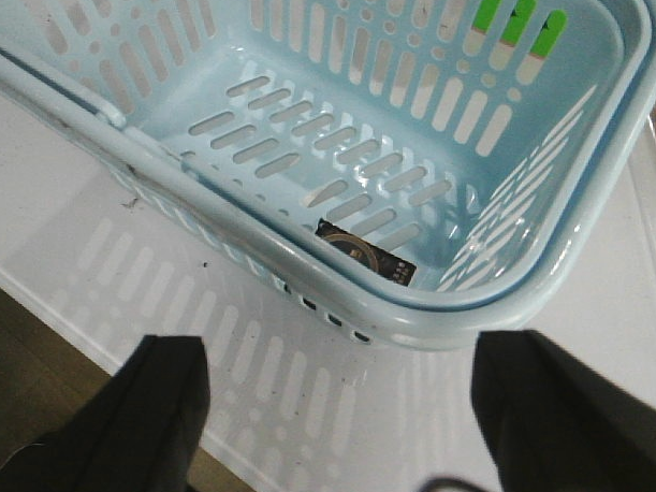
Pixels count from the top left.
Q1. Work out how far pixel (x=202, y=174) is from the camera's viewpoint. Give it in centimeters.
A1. Pixel (x=202, y=174) sits about 20.1 cm away.

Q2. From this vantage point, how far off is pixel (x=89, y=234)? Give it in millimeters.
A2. Depth: 390 mm.

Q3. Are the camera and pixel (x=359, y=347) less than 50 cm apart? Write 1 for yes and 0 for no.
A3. 1

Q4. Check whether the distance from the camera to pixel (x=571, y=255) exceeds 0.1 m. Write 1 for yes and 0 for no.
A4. 1

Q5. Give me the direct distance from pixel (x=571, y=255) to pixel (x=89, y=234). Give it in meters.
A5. Roughly 0.328 m.

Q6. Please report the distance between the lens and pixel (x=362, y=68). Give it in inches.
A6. Pixel (x=362, y=68) sits about 15.9 in away.

